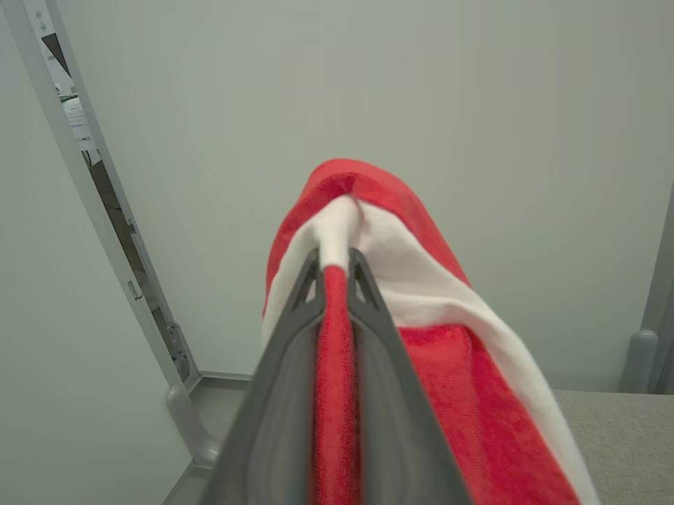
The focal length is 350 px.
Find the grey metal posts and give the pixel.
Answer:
(93,196)

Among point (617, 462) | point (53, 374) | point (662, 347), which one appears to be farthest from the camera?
point (662, 347)

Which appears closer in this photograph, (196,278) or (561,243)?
(561,243)

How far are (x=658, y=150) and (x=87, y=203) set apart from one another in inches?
30.58

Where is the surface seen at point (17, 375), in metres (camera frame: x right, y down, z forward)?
(-0.372, 0.145, 0.373)

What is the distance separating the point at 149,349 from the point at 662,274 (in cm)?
80.6

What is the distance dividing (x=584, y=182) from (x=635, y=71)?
147 mm

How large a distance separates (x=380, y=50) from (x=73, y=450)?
69.3cm

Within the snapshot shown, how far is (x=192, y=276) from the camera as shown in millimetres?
756

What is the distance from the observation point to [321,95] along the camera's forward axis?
528mm

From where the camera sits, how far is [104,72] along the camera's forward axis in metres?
0.603

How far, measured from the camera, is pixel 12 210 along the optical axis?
36.7cm

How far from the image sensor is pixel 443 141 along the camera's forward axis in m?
0.513

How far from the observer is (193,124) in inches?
23.70

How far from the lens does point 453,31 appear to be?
0.453 meters

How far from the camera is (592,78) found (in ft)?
1.430

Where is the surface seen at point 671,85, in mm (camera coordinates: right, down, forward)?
(421, -209, 418)

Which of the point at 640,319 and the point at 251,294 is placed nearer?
the point at 640,319
